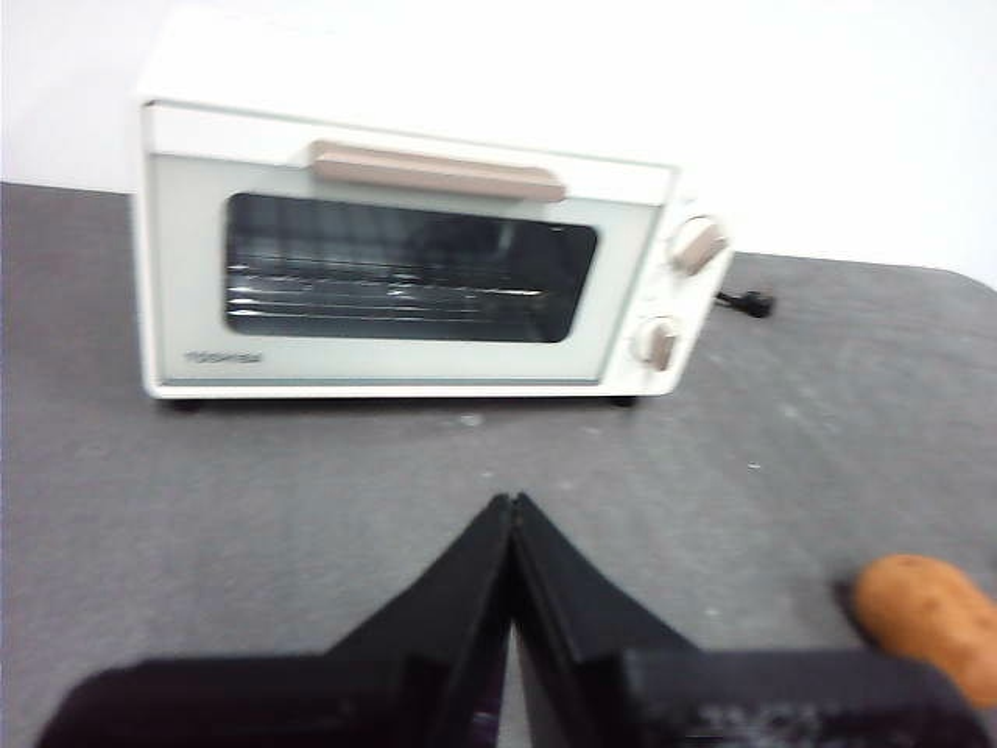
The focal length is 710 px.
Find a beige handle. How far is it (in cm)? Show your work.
Position in the image: (337, 162)
Opposite edges: (314, 159), (564, 190)
Span in pixels = √((564 - 314)² + (190 - 159)²) = 252 px
Actual span ≈ 13.1 cm
Distance from the camera = focal length · actual span / span in pixels = 710 · 13.1 / 252 = 36.9 cm
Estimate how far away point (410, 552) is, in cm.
39.9
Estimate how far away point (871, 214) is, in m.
0.969
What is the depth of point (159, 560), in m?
0.362
